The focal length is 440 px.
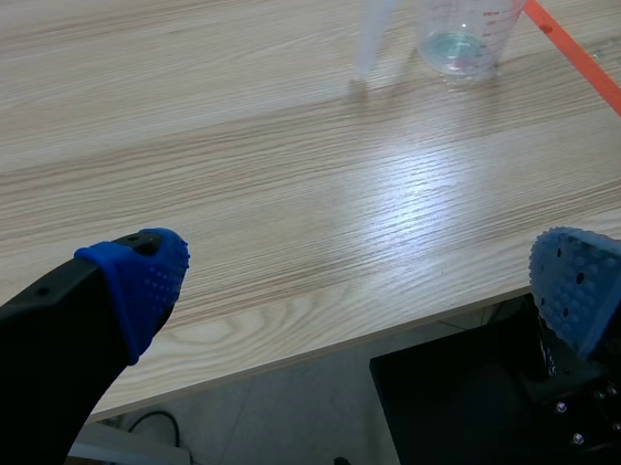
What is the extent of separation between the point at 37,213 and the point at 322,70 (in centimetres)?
25.1

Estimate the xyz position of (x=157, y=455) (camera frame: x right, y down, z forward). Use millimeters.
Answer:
(-261, 382, 746)

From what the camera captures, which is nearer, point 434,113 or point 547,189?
point 547,189

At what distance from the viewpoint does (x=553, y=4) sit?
403mm

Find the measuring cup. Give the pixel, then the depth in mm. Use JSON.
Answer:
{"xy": [460, 13], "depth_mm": 309}

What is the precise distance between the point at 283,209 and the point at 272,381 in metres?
0.671

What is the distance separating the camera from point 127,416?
879 millimetres

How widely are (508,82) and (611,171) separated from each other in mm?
110

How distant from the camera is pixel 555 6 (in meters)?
0.402

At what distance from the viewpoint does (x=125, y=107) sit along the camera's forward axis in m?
0.370

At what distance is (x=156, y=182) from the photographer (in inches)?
12.86

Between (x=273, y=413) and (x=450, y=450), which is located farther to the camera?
(x=273, y=413)

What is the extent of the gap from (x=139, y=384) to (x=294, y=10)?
360 mm

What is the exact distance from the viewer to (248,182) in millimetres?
320

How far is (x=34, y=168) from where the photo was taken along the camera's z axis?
0.342 m

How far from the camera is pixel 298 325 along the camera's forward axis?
263 mm

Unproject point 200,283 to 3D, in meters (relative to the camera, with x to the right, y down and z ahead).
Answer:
(-0.070, 0.033, 0.282)
